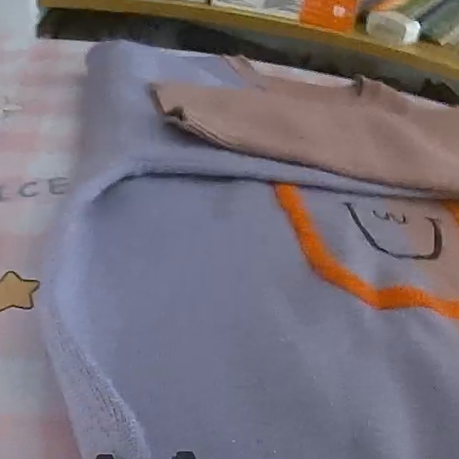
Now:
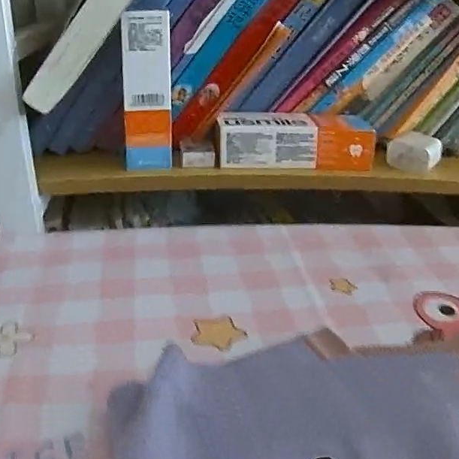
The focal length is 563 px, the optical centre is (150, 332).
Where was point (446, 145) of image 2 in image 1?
[424, 30]
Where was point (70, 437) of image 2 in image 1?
[54, 178]
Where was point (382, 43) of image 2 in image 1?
out of view
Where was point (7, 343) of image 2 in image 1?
out of view
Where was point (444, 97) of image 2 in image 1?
out of view
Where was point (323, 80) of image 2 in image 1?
out of view
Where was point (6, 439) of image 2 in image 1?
out of view
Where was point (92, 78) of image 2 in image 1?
out of view
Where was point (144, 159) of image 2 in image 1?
out of view
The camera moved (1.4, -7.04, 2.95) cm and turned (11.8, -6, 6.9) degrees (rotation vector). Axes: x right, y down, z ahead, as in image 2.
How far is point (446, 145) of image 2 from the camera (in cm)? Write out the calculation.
Match in image 1: (424, 30)
Lens distortion: too large to triangulate
Estimated depth ≈ 50.0 cm
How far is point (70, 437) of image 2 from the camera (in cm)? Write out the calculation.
Match in image 1: (54, 178)
Lens distortion: too large to triangulate
Estimated depth ≈ 28.5 cm
